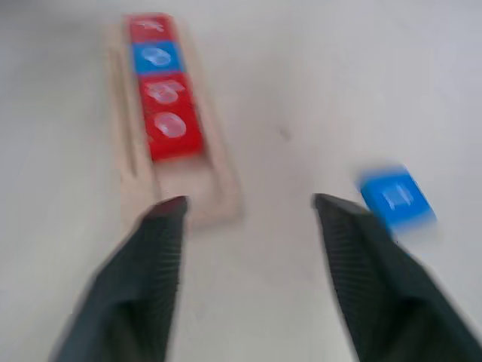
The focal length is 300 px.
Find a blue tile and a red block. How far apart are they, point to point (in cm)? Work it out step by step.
Blue tile: pixel (160, 56), depth ≈ 18.1 cm
Red block: pixel (146, 26), depth ≈ 19.4 cm
Offset in the image plane ≈ 2.8 cm
Depth offset = 19.4 - 18.1 = 1.3 cm
Straight-line distance = √(offset in the image plane² + depth offset²) = √(2.8² + 1.3²) = 3.1 cm
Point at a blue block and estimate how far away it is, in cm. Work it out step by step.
Position in the image: (392, 195)
Opposite edges: (379, 171), (407, 221)
Size in pixels = √((407 - 379)² + (221 - 171)²) = 57 px
Physical size ≈ 3.3 cm
Depth = focal length × physical size / size in pixels = 300 × 3.3 / 57 = 17.4 cm
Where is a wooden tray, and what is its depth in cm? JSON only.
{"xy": [203, 177], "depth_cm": 16.3}
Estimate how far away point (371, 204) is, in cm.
16.1
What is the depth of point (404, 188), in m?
0.165
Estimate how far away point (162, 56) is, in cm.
18.1
